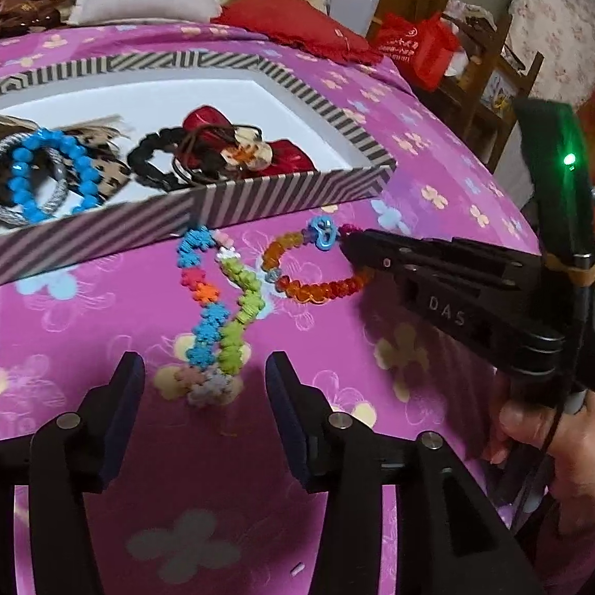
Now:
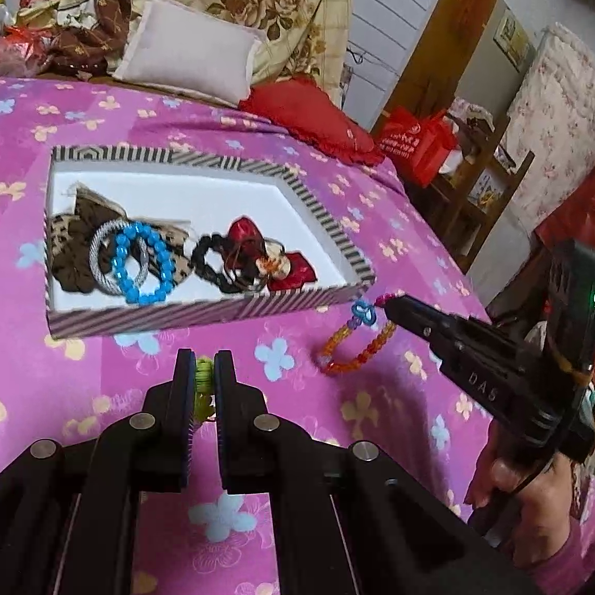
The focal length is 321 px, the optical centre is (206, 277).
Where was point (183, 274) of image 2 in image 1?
[113, 183]
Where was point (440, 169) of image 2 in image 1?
[446, 72]
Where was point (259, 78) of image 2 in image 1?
out of view
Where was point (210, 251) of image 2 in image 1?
[158, 153]
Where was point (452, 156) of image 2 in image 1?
[457, 58]
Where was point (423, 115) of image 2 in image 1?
[418, 19]
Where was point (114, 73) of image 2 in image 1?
[68, 20]
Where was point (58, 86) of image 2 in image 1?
[4, 43]
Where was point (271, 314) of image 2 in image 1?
[250, 219]
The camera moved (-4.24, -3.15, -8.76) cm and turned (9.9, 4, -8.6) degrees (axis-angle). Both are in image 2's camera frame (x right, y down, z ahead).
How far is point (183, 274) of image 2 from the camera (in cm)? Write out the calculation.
Match in image 1: (113, 183)
Lens distortion: too large to triangulate
Estimated depth: about 27.8 cm
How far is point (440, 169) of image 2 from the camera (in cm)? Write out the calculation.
Match in image 1: (446, 72)
Lens distortion: too large to triangulate
Estimated depth: about 98.5 cm
